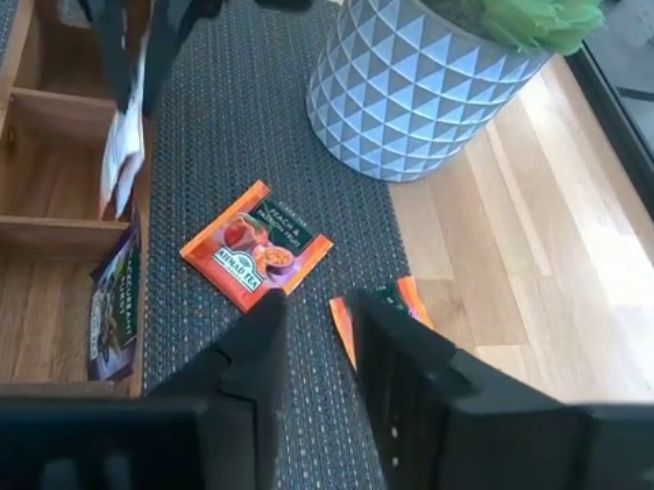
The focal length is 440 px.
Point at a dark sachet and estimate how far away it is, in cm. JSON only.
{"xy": [115, 306], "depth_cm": 20.0}
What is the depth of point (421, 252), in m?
0.32
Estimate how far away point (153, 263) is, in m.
0.26
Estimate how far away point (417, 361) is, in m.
0.07
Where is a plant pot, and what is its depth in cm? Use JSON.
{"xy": [424, 82], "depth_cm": 25.7}
